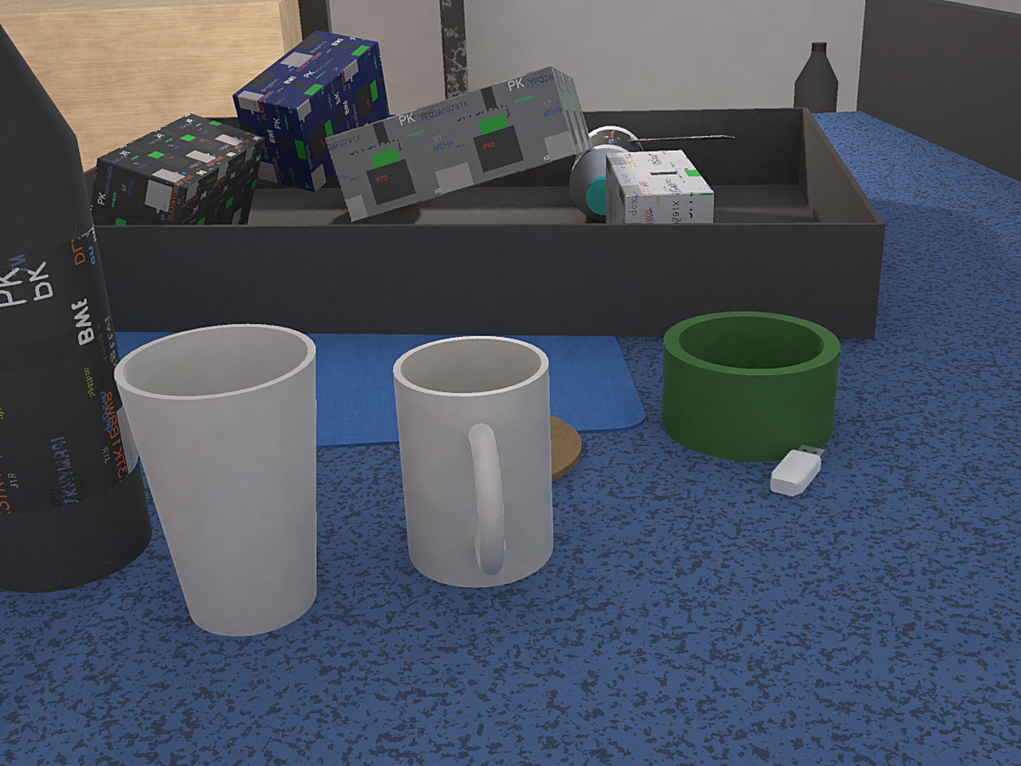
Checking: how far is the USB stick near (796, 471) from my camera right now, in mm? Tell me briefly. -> Looks like 542 mm.
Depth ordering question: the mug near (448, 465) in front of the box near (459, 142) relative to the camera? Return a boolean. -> True
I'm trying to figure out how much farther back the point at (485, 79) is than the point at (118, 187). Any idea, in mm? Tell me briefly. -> Roughly 2794 mm.
